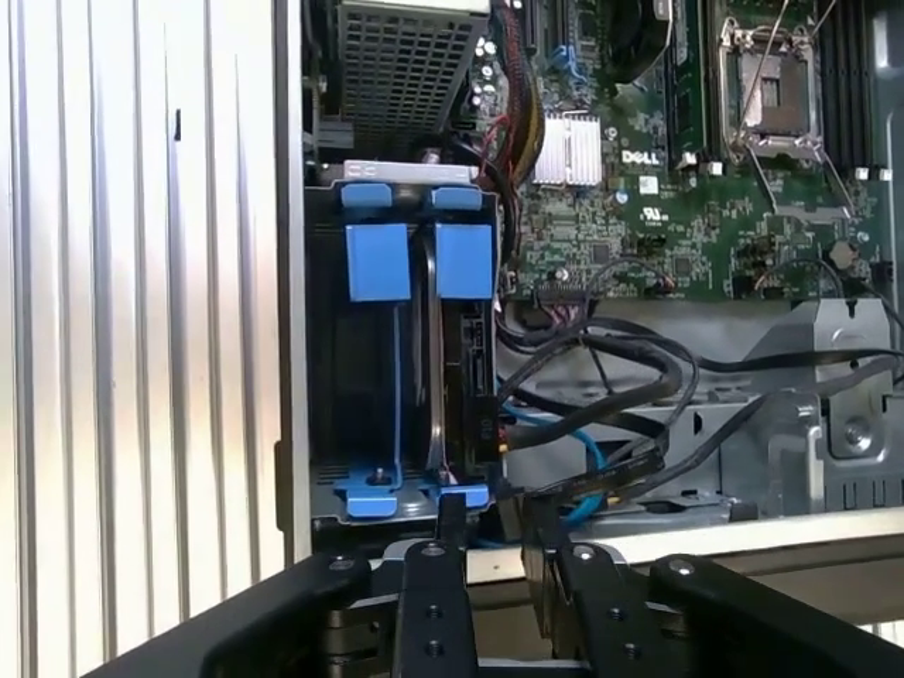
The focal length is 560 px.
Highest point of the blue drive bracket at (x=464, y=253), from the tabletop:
16.7 centimeters
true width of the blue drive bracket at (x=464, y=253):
2.0 centimeters
